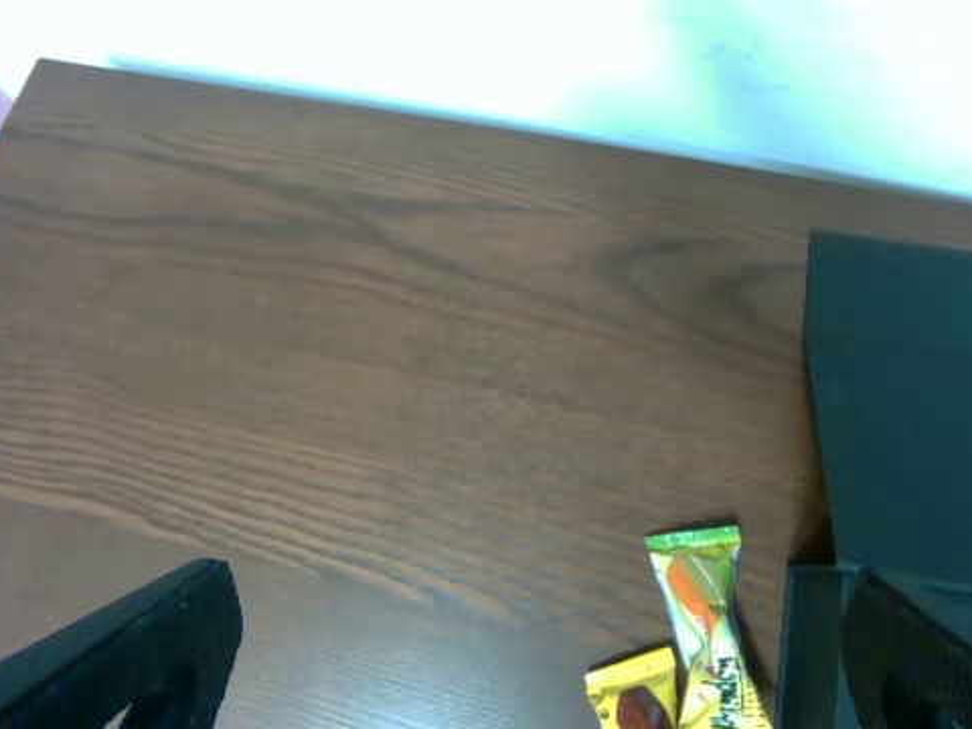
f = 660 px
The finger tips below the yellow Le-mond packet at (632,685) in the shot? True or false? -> False.
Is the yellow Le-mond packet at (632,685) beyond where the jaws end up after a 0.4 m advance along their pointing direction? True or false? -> false
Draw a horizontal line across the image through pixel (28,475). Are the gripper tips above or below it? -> In the image, the gripper tips are below pixel (28,475).
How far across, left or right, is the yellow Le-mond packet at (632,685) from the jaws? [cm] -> Around 5.8 cm to the right.
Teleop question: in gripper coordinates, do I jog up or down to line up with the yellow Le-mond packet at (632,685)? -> The gripper should go down.
